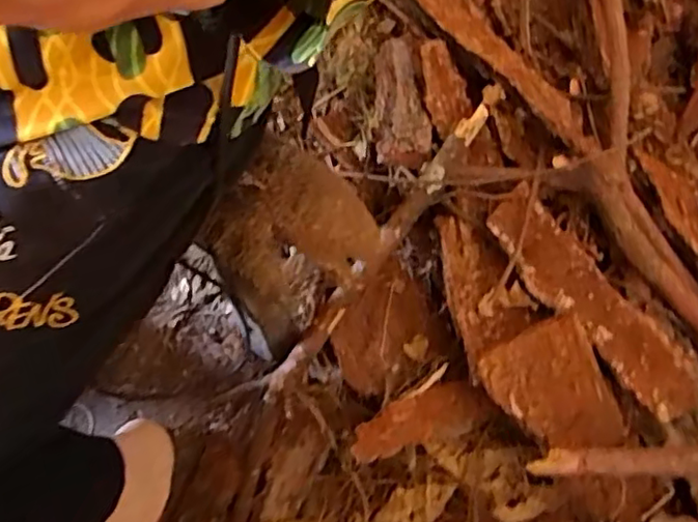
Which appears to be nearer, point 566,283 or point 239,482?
point 566,283

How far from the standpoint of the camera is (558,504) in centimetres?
65.2

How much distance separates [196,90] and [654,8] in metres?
0.536

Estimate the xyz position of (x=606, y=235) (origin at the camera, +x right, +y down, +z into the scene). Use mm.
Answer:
(263, -26, 642)

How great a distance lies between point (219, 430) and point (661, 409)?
0.432m

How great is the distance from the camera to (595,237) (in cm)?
64.4

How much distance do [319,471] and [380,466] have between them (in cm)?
6.1

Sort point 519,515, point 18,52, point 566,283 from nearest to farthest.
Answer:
point 18,52
point 566,283
point 519,515

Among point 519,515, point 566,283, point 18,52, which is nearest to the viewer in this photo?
point 18,52

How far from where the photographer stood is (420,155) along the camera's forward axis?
0.626 m

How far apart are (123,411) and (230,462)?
0.144m

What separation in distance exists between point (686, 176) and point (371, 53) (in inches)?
14.60

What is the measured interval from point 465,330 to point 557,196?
0.171 m

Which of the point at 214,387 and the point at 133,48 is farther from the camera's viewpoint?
the point at 214,387

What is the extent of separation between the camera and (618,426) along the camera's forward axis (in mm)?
593

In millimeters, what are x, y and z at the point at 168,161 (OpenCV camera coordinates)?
(-88, -49, 314)

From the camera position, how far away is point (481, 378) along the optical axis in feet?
1.858

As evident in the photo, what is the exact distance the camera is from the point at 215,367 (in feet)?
2.298

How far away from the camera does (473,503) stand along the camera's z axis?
63.5cm

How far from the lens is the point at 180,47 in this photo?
0.287 metres

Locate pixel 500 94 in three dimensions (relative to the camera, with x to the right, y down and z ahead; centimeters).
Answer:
(14.9, -16.3, 61.6)

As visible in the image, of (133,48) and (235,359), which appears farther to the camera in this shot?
(235,359)

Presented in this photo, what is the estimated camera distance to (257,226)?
433 mm
